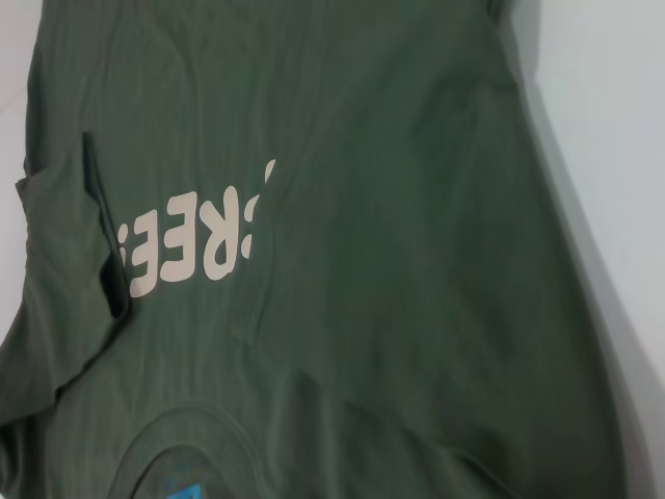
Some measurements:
**Question:** camera to pixel (x=542, y=283) distance pls
**Answer:** 21.1cm

**Question:** What is the true 3D distance from pixel (x=303, y=378) to pixel (x=474, y=446)?
**Answer:** 8.9cm

**Question:** Range to pixel (x=375, y=235)?
**Answer:** 26.1cm

**Question:** Can you tell how far pixel (x=370, y=366) is from the camera?
**Answer:** 25.5cm

**Question:** Pick the farther one: pixel (x=303, y=378) or pixel (x=50, y=54).
**Answer:** pixel (x=50, y=54)

**Question:** How much depth separates pixel (x=474, y=446) from pixel (x=228, y=237)?
**Answer:** 12.5cm

**Question:** Tell me the distance between pixel (x=50, y=54) and pixel (x=228, y=237).
**Answer:** 34.6cm

